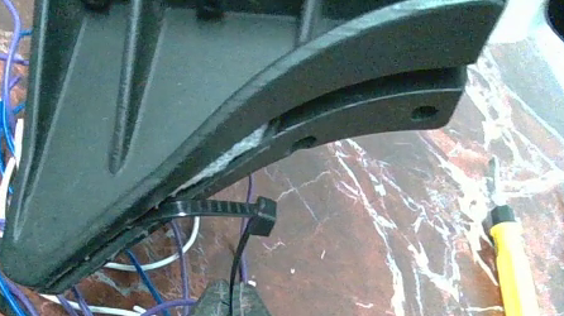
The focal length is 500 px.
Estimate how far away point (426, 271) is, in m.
0.279
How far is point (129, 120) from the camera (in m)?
0.114
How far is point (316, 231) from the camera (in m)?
0.247
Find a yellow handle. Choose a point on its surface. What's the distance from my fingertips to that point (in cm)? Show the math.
Where the fingertips would meet: at (215, 291), depth ≈ 14.9 cm
Yellow handle: at (519, 296), depth ≈ 29.5 cm
Forward = object depth − fingertip depth = 29.5 − 14.9 = 14.6 cm
Right of the fingertips ≈ 17.6 cm
Down from the fingertips ≈ 2.1 cm
Distance = √(forward² + right² + down²) = √(14.6² + 17.6² + 2.1²) = 23.0 cm
